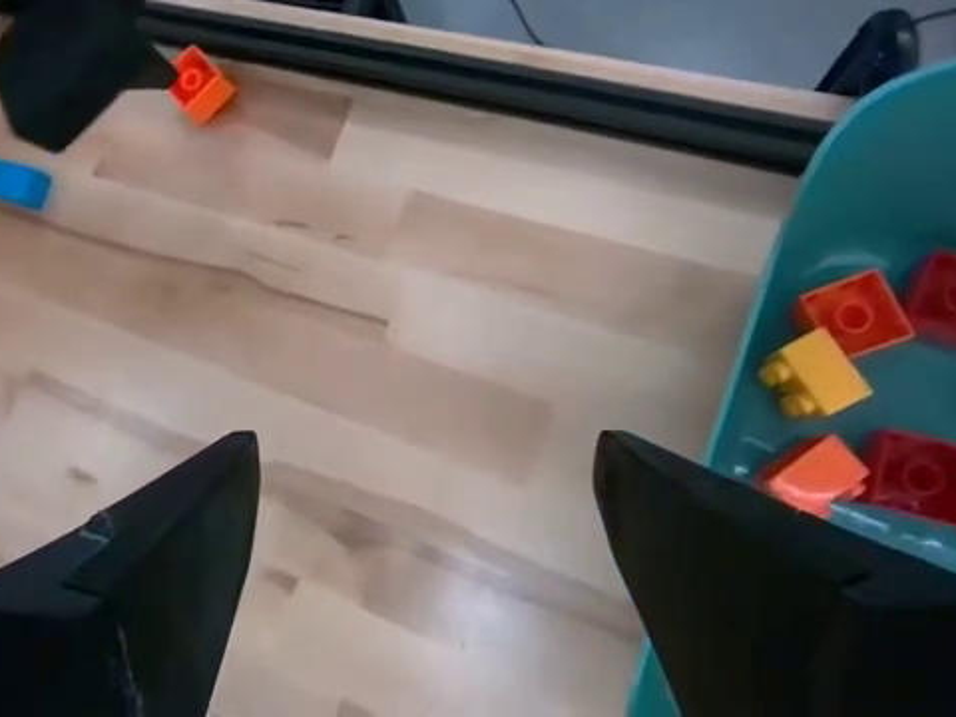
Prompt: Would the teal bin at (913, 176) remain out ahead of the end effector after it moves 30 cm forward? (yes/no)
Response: no

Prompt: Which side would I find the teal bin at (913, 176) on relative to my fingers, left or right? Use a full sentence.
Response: Aligning the TCP with the teal bin at (913, 176) requires a shift to the right.

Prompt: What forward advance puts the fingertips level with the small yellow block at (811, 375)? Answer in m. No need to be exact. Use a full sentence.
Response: The forward offset of the small yellow block at (811, 375) from the gripper's fingertips along the gripper's axis is 0.15 m.

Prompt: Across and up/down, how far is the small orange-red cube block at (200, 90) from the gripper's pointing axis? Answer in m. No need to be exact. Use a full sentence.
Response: Move the gripper 0.12 m to the left and 0.07 m up.

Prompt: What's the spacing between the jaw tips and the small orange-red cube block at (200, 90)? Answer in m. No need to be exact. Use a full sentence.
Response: The Euclidean distance from the gripper fingertips to the small orange-red cube block at (200, 90) is 0.36 m.

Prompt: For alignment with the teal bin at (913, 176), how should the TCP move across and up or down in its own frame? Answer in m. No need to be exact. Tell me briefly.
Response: Move 0.18 m to the right and 0.03 m up.

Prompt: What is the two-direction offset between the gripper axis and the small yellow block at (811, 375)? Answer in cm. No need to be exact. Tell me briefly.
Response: You'd move 16 cm to the right and 4 cm down.

